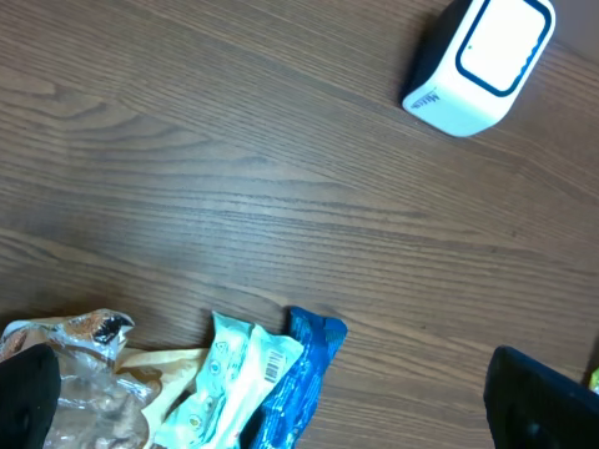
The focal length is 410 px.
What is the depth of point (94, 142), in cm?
33.7
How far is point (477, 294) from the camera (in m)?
0.450
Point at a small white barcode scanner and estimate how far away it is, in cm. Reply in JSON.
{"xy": [488, 36], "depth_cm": 36.4}
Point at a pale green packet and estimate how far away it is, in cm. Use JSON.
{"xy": [253, 356], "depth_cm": 32.6}
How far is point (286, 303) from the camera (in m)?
0.384
